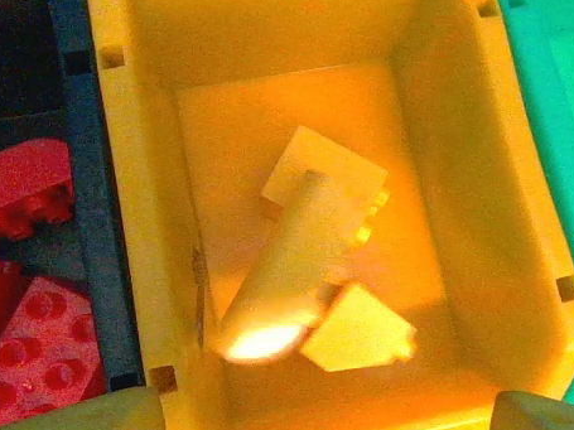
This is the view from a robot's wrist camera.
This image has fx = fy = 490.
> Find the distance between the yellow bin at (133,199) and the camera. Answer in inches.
Approx. 5.2 inches
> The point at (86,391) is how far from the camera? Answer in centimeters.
Approx. 15.9 centimeters
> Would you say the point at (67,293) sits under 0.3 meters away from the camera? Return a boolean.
True
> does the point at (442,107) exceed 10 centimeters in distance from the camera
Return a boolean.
True
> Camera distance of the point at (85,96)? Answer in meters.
Approx. 0.139 meters
